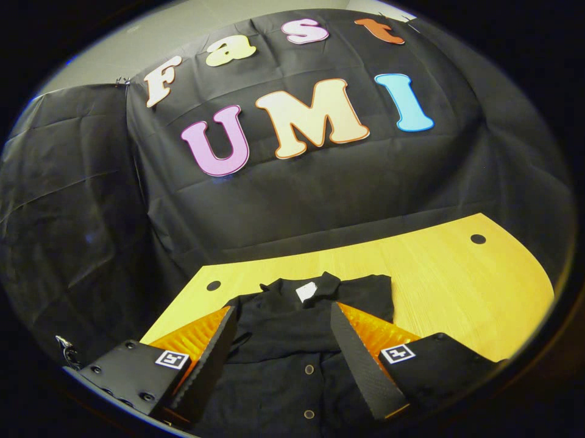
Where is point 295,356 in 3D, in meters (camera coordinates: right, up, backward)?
(0.012, -0.267, -0.269)

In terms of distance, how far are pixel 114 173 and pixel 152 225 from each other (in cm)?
38.5

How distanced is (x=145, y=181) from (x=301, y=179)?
76.9 centimetres

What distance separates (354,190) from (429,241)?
34.8 cm

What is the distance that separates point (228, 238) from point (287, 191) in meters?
0.358

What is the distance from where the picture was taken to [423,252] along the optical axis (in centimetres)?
44.7

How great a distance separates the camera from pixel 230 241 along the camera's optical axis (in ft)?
2.831

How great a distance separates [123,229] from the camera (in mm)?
672

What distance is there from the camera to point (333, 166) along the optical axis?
27.68 inches

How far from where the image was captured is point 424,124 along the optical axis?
56.6cm

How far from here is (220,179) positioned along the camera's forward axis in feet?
2.543

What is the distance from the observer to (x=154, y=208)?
84.1 centimetres

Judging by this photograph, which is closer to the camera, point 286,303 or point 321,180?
point 286,303

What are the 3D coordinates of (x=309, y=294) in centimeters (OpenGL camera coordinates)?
(4.2, -19.0, -42.3)

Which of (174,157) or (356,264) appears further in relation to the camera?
(174,157)

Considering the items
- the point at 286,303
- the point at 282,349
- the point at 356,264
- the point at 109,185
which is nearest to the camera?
the point at 282,349

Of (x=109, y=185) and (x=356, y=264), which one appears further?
(x=109, y=185)

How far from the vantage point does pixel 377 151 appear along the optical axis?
65.5 cm

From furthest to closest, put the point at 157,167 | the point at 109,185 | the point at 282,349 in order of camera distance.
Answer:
the point at 157,167 → the point at 109,185 → the point at 282,349

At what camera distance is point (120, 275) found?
0.560 meters

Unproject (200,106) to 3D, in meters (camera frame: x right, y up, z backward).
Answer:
(-0.370, 0.558, -0.665)

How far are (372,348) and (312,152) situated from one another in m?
0.709

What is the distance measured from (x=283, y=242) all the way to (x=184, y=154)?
623mm
